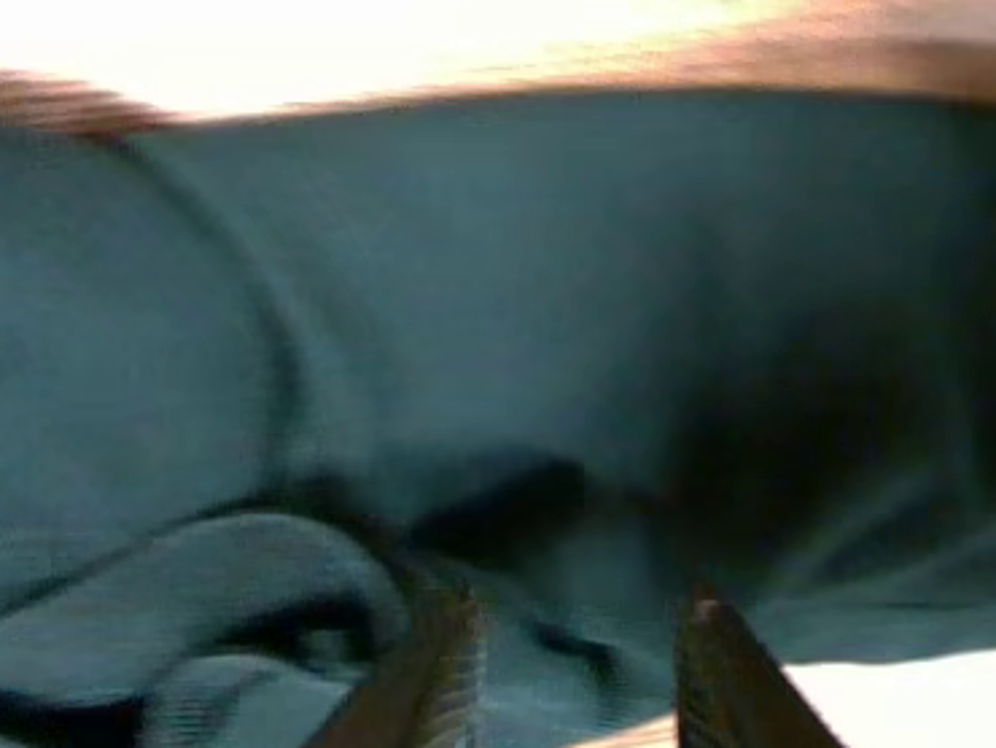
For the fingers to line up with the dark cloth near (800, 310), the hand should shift 4.5 cm to the right.
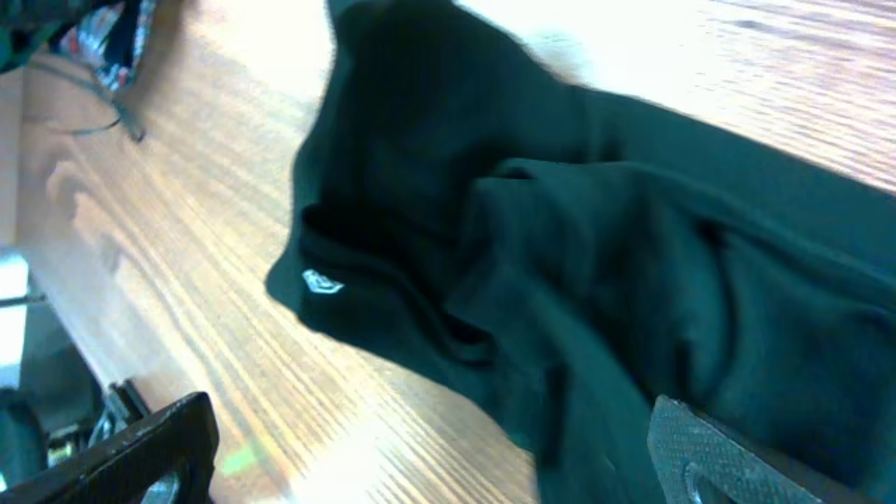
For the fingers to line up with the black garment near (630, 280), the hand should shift 7.1 cm to the right.
